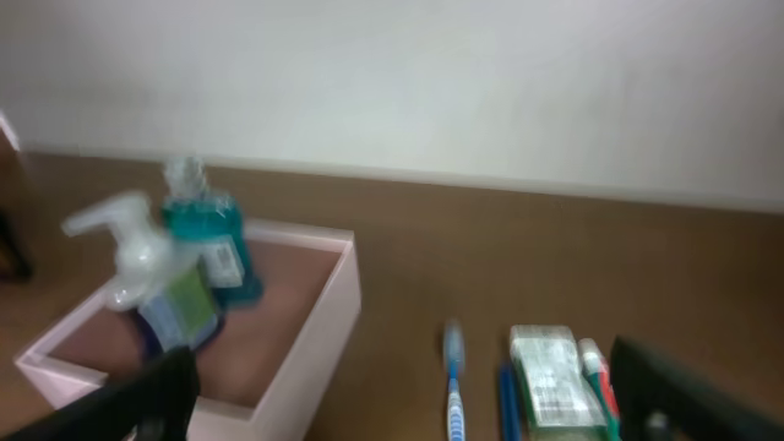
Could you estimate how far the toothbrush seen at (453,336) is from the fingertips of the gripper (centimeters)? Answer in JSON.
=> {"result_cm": 29.0}
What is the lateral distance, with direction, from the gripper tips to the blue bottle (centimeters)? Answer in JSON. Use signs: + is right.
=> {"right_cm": -17.3}
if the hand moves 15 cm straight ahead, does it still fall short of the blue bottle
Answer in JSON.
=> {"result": true}
